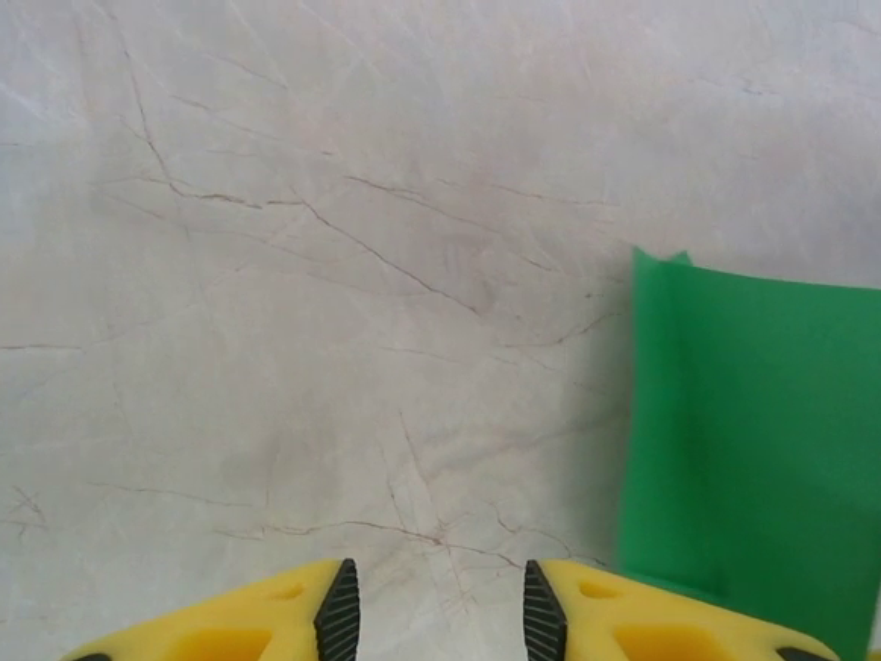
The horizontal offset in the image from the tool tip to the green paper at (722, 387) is 0.088 m to the right.
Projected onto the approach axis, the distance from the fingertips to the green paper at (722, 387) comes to 0.093 m.
